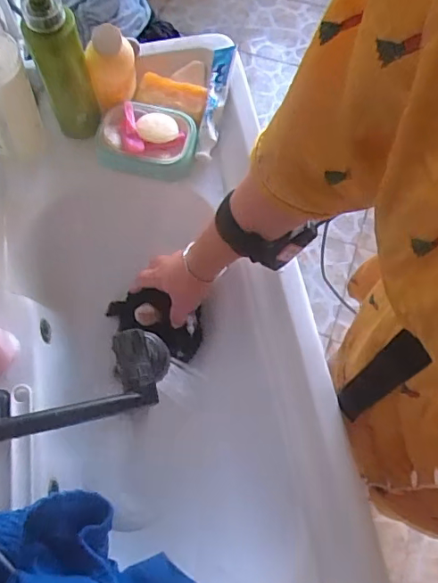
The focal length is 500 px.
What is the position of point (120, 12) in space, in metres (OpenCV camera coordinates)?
(-0.265, -0.753, 1.315)

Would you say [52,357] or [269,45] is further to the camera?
[269,45]

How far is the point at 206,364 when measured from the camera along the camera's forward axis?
2.365 ft

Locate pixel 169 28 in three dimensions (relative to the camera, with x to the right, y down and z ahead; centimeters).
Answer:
(-14.6, -76.3, 142.2)

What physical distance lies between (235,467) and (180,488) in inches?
3.15

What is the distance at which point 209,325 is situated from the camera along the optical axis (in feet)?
2.343

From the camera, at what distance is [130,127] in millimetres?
685

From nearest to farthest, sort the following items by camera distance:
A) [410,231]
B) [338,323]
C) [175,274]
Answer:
[410,231] < [175,274] < [338,323]

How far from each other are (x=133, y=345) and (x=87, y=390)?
293 millimetres

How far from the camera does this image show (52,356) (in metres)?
0.686

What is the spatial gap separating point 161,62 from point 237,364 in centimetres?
46.7

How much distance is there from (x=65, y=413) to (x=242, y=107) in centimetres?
53.6

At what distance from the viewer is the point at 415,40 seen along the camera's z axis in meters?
0.235

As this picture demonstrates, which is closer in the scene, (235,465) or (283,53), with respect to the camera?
(235,465)

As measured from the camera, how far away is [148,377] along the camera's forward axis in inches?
16.29

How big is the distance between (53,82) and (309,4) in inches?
67.33

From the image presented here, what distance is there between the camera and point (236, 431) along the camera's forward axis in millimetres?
714

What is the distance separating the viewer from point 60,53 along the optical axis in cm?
57.3

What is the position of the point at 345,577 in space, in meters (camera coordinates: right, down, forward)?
(0.131, 0.298, 0.547)

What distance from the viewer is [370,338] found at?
0.510 meters

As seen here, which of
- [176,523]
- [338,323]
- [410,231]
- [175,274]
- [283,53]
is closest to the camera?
[410,231]

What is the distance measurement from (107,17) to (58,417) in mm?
1247

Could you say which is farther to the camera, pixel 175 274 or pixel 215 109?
pixel 215 109
